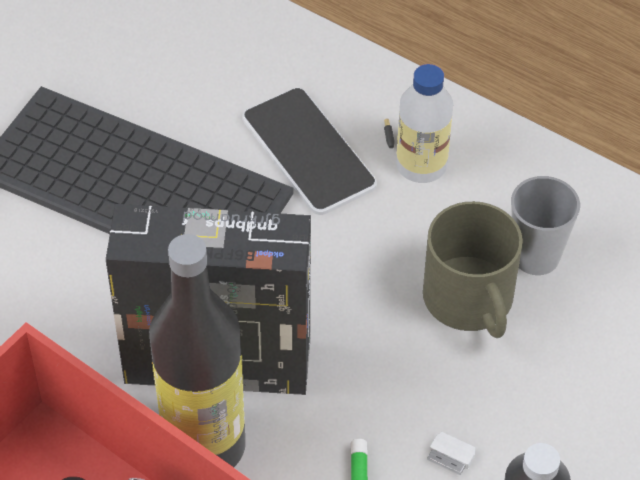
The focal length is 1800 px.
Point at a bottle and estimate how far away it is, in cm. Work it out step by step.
Position in the image: (198, 356)
Edges: (152, 354), (240, 349)
Size in the image = √((240 - 152)² + (354 - 349)²) = 88 px
Real size ≈ 7.3 cm
Distance from the camera = focal length · real size / size in the image = 1800 · 7.3 / 88 = 149.3 cm
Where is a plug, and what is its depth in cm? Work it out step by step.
Position in the image: (451, 453)
Edges: (431, 444), (470, 462)
Size in the image = √((470 - 431)² + (462 - 444)²) = 43 px
Real size ≈ 4.0 cm
Distance from the camera = focal length · real size / size in the image = 1800 · 4.0 / 43 = 167.4 cm
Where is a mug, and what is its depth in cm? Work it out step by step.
Position in the image: (472, 251)
Edges: (460, 329), (480, 202)
Size in the image = √((480 - 460)² + (329 - 202)²) = 129 px
Real size ≈ 12.3 cm
Distance from the camera = focal length · real size / size in the image = 1800 · 12.3 / 129 = 171.6 cm
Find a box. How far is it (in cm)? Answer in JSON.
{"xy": [239, 273], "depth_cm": 154.5}
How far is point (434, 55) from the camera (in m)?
2.929
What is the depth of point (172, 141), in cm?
186.2
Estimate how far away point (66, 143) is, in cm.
185.5
